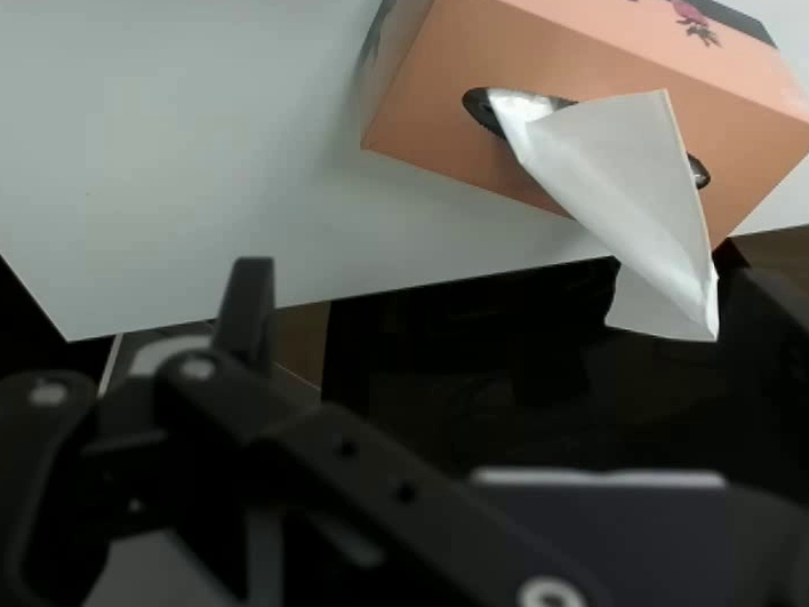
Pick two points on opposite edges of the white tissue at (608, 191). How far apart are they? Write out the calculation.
Real span ≈ 12.8 cm
Edges: (580, 102), (654, 334)
Span in pixels = √((654 − 580)² + (334 − 102)²) = 244 px
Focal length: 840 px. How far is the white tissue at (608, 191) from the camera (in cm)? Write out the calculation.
Depth = focal length × real span ÷ span in pixels = 840 × 12.8 ÷ 244 = 44.1 cm
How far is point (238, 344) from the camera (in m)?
0.126
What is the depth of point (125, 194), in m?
0.680
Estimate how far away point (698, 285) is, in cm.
38.7
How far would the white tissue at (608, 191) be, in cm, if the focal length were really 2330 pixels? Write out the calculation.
Depth = focal length × real span ÷ span in pixels = 2330 × 12.8 ÷ 244 = 122.2 cm
